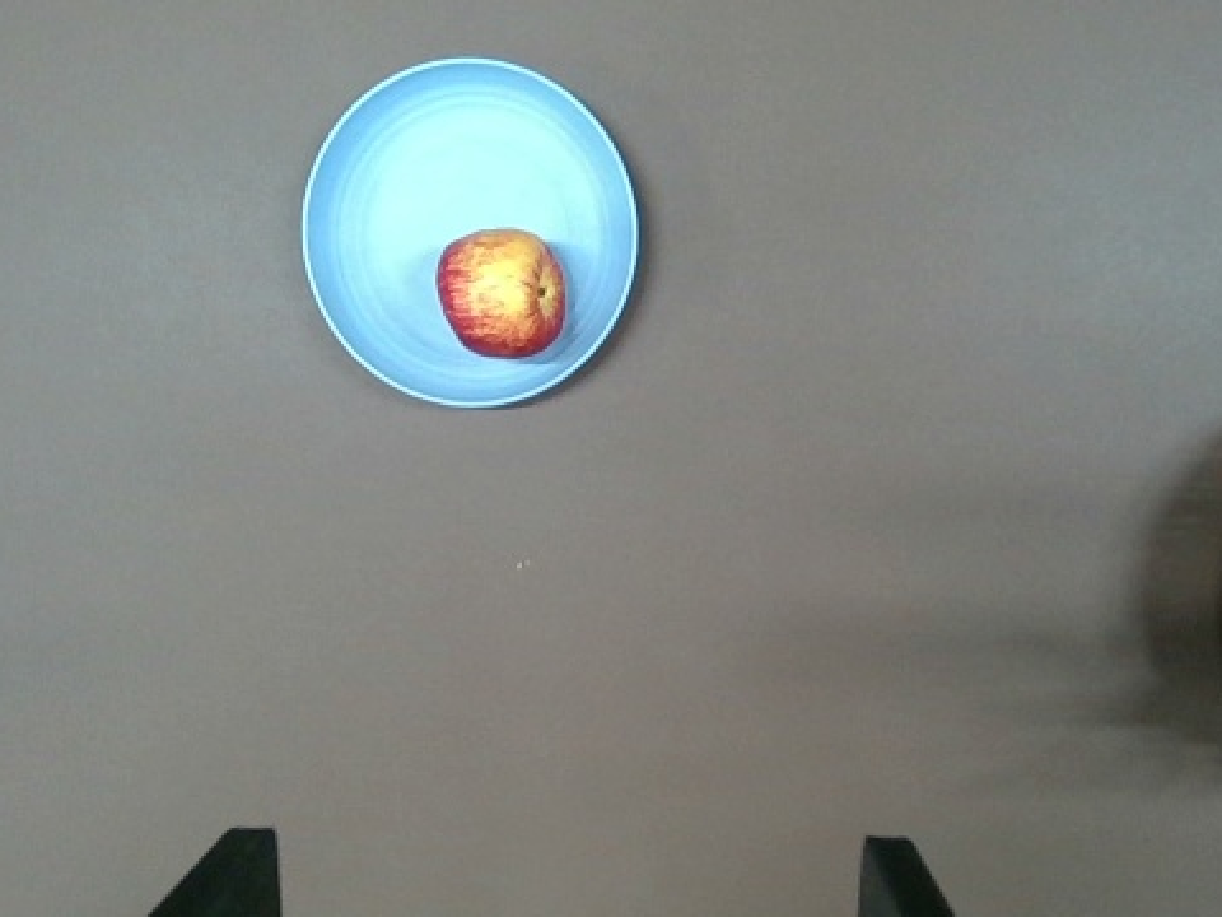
Q: To photograph it on a seamless paper sweep, which of the blue plate at 459,146 or the apple would need the longer sheet?
A: the blue plate
Q: Would recording the width of the apple in place of the width of the blue plate at 459,146 underestimate or overestimate the true width of the blue plate at 459,146?
A: underestimate
